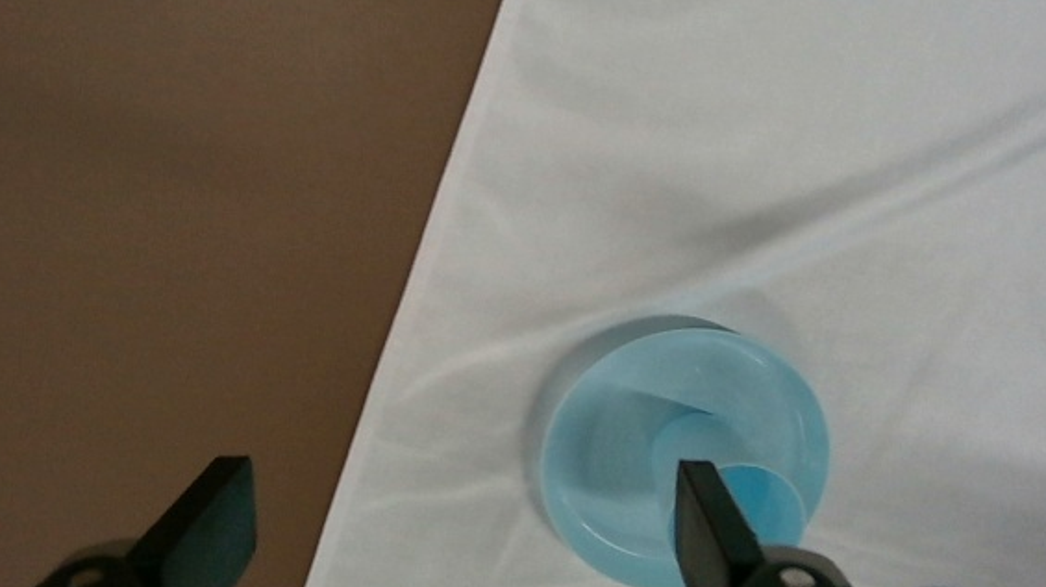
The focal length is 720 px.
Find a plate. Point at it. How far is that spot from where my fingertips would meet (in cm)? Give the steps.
Where the fingertips would meet: pixel (464, 499), depth ≈ 16.4 cm
Plate: pixel (615, 452), depth ≈ 46.5 cm
Forward = object depth - fingertip depth = 46.5 - 16.4 = 30.1 cm
Right of the fingertips ≈ 7.9 cm
Down from the fingertips ≈ 8.3 cm
Distance = sqrt(forward^2 + right^2 + down^2) = sqrt(30.1^2 + 7.9^2 + 8.3^2) = 32.2 cm
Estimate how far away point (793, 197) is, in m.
0.439
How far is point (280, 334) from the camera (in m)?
0.448
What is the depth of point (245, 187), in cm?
42.9
